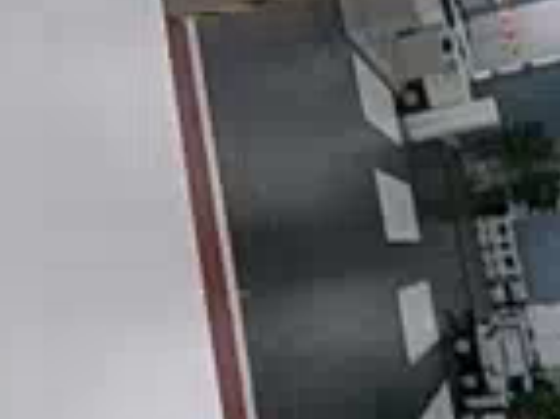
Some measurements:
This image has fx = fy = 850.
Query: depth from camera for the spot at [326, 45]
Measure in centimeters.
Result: Roughly 600.8 cm.
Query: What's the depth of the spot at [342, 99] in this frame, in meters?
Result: Roughly 6.133 m.
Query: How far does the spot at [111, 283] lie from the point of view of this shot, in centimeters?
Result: Roughly 45.2 cm.
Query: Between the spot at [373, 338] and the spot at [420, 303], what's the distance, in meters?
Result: Roughly 2.132 m.
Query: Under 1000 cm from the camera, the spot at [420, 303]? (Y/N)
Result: Y.
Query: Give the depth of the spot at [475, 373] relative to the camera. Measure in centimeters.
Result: Roughly 932.5 cm.
